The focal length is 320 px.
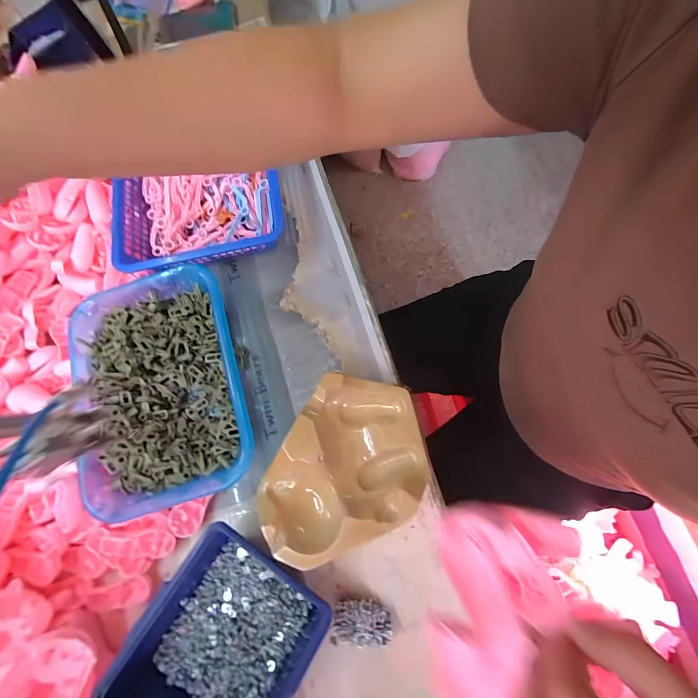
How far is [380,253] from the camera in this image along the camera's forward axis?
3.958 ft

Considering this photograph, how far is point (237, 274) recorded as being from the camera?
44.2cm

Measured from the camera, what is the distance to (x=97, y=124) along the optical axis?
0.18m

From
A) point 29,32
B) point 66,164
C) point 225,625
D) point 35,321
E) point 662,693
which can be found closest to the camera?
point 662,693

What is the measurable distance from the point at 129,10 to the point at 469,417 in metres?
0.93

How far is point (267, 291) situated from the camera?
42.8 centimetres

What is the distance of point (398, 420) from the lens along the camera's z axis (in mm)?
348

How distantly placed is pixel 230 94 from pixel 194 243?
27.0cm

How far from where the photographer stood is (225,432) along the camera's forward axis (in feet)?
1.19

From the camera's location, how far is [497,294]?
0.55 meters

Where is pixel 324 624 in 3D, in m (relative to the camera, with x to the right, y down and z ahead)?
(-0.021, 0.239, 0.282)

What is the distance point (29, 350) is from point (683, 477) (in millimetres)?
659

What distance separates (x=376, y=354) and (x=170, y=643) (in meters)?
0.35

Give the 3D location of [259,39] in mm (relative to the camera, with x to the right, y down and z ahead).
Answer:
(-56, -193, 203)

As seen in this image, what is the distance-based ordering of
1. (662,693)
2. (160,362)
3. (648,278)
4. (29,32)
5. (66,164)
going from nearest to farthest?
1. (662,693)
2. (66,164)
3. (648,278)
4. (160,362)
5. (29,32)

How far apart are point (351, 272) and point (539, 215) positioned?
988 millimetres

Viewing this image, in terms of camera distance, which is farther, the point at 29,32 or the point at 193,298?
the point at 29,32

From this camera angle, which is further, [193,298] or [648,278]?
[193,298]

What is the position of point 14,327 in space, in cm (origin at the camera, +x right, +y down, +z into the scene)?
(-42.2, -2.7, 40.9)

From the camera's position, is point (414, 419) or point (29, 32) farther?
point (29, 32)

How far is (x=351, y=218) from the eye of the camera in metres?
1.25

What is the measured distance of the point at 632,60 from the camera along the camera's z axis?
0.15 meters
